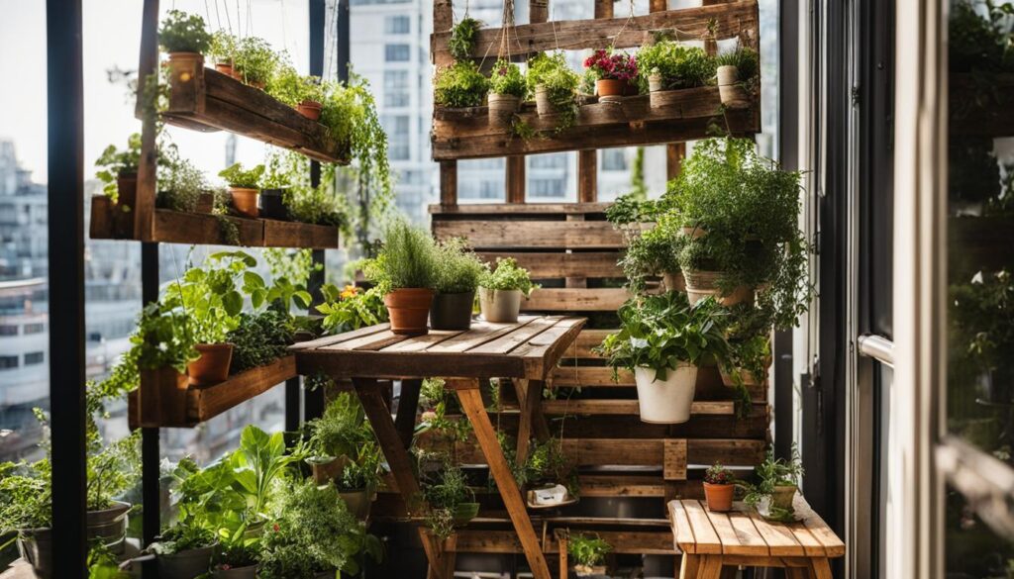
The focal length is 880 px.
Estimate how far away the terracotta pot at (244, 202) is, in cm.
314.3
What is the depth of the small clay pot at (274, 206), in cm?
336.7
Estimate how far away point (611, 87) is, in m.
4.141
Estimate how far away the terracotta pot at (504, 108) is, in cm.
428.9
